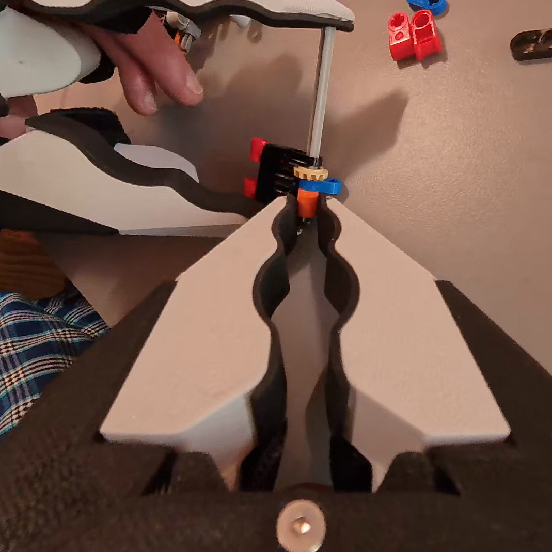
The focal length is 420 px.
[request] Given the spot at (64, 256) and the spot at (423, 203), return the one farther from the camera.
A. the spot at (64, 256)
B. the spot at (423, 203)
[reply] A
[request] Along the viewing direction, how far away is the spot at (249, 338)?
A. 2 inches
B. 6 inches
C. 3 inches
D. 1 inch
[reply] C
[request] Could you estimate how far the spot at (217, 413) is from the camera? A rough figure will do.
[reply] 3 inches.
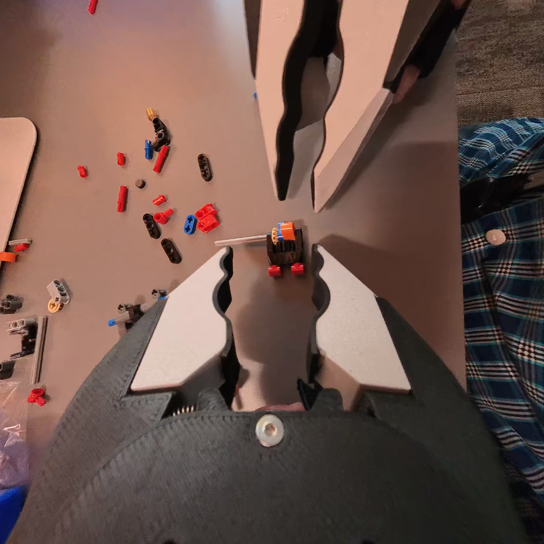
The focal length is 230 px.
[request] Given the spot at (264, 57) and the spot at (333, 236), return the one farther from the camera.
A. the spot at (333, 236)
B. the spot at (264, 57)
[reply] A
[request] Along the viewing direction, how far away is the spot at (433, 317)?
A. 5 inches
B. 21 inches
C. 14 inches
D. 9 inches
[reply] A
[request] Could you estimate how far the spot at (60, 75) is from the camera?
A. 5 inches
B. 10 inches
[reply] B
